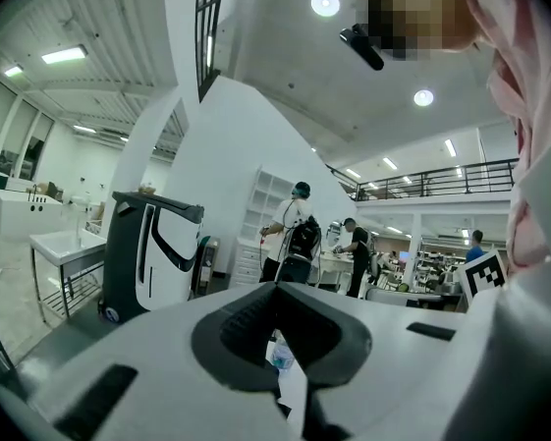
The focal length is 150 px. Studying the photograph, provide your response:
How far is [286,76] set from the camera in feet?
12.19

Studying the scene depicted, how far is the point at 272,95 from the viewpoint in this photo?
4732 mm

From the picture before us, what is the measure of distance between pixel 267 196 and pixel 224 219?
77.3cm

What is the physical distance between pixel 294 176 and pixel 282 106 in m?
4.64

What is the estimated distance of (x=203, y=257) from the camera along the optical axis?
1.62 metres

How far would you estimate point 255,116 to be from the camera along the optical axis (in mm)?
2380

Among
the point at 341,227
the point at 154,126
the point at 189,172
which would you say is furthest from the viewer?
the point at 341,227

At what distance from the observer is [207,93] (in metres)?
2.04

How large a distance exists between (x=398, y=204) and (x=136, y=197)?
6253 mm

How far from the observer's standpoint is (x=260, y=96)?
94.48 inches

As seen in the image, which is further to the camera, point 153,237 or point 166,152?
point 166,152

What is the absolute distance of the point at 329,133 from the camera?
598.5 centimetres

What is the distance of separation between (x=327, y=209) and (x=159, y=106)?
3225 millimetres

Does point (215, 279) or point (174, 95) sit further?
point (215, 279)

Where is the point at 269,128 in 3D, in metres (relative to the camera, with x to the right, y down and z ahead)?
(-0.109, -1.738, 2.490)

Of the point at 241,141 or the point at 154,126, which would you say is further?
the point at 241,141

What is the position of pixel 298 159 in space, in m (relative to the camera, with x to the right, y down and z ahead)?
(0.444, -1.189, 2.735)

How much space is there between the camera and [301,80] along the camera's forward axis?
376.3 centimetres

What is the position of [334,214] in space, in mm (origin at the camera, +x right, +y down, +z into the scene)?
(1291, -121, 3123)

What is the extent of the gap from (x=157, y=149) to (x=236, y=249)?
13.854 feet

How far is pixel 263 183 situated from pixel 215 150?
3.151 feet

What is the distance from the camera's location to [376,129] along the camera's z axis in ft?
15.64

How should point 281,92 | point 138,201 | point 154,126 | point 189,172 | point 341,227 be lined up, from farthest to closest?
point 281,92
point 341,227
point 189,172
point 154,126
point 138,201
